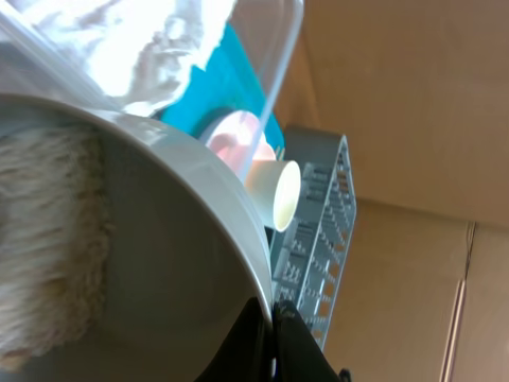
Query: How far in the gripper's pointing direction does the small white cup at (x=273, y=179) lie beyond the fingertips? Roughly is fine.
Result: around 244 mm
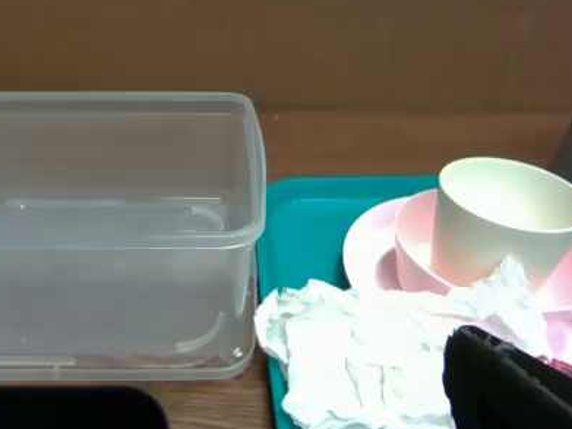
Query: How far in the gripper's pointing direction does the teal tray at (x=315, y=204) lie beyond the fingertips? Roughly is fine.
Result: around 299 mm
